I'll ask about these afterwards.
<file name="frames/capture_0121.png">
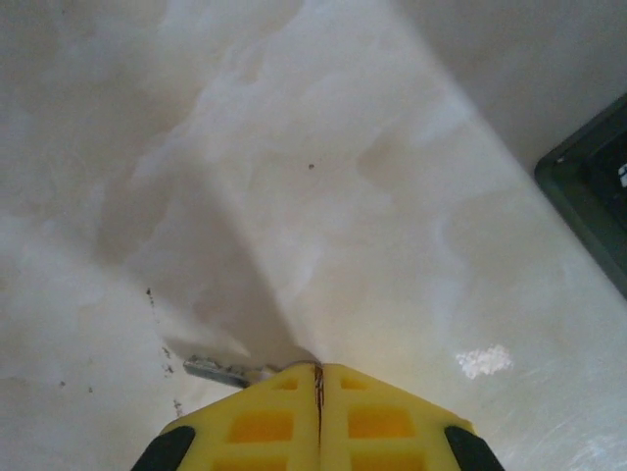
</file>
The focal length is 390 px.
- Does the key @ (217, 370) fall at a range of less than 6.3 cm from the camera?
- no
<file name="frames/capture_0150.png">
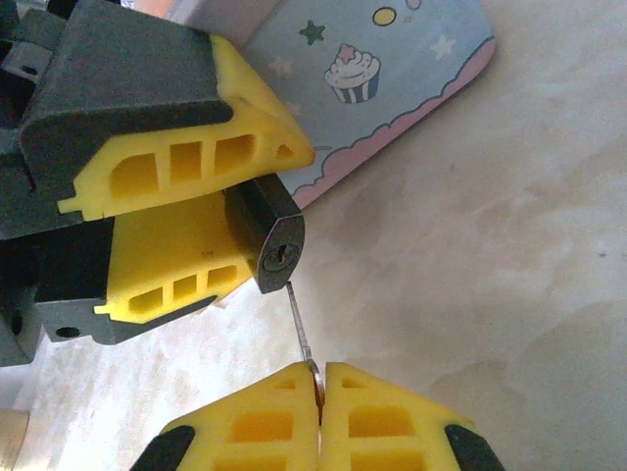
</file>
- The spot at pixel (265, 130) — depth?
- 9.2 cm
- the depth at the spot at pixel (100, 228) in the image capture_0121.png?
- 9.7 cm
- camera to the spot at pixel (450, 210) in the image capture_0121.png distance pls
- 8.9 cm
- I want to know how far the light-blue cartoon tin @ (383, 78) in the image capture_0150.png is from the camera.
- 11.8 cm
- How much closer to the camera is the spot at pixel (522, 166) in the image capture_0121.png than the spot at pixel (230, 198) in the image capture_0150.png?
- 2.1 cm
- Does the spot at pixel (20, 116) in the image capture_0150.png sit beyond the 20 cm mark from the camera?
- no
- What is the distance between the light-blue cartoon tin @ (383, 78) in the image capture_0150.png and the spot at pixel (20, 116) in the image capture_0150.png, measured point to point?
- 9.8 cm
